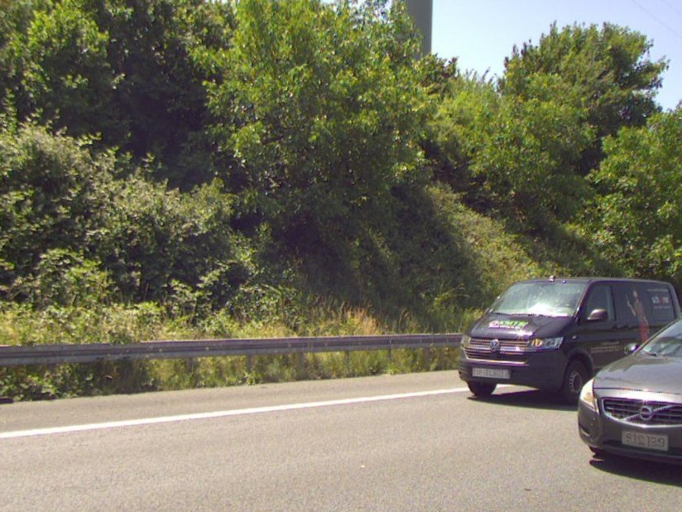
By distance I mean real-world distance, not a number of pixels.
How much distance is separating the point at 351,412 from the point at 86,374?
4.78 meters

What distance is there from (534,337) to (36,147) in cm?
1152

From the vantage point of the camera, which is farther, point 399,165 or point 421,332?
point 399,165

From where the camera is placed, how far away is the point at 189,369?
47.8 ft

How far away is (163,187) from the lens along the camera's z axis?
1993 cm

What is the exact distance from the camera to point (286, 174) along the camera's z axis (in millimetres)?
24632

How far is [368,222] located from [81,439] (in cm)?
1848

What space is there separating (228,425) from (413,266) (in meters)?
17.2

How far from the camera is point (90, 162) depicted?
66.1 feet

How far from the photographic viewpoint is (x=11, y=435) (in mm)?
8722

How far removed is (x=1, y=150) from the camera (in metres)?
17.8

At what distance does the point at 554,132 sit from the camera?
116 feet

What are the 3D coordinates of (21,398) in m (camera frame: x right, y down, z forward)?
(-4.80, 2.04, 11.92)

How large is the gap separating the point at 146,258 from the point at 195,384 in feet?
15.6

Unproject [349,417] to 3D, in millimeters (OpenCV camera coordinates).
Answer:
(106, 1988, 10431)

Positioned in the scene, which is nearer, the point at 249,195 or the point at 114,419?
the point at 114,419

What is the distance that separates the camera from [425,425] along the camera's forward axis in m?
10.00

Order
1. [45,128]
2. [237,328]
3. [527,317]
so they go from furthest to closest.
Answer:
[45,128]
[237,328]
[527,317]

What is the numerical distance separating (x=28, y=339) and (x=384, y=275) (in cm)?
1388

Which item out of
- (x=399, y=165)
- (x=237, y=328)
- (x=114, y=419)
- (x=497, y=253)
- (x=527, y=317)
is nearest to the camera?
(x=114, y=419)

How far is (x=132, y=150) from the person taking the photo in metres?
23.1

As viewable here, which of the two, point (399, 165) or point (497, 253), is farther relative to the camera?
point (497, 253)

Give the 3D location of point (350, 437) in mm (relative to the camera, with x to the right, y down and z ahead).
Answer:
(101, 1925, 8986)
